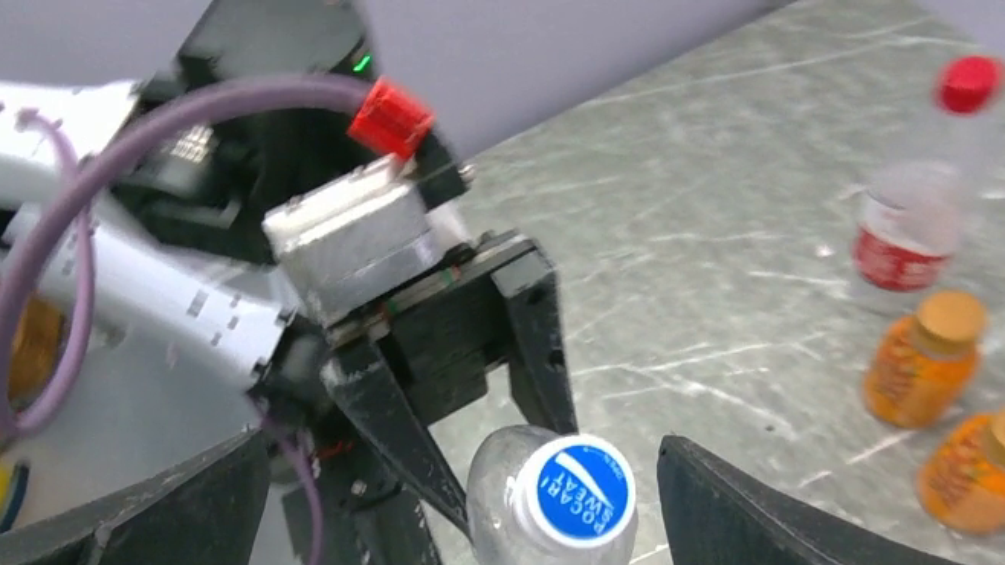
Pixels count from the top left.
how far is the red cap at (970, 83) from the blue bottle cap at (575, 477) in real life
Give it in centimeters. about 38.7 cm
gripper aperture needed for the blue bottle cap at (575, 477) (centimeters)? about 3.0 cm
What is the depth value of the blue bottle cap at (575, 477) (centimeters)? about 17.7 cm
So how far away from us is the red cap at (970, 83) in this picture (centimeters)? about 38.6 cm
